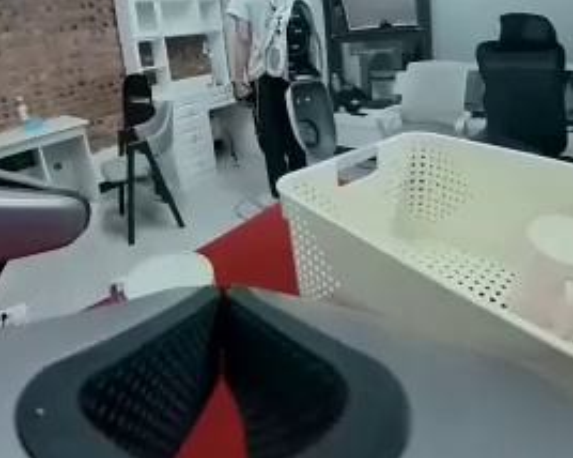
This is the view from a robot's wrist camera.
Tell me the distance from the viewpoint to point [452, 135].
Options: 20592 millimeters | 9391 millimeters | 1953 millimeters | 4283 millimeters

1953 millimeters

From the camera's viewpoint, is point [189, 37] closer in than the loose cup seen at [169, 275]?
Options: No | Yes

No

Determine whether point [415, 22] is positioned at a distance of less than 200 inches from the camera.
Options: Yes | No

Yes

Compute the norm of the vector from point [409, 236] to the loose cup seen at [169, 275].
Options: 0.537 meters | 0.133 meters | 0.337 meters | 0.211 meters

0.337 meters

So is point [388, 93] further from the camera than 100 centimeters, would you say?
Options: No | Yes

Yes

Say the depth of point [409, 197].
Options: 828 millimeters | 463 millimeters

463 millimeters

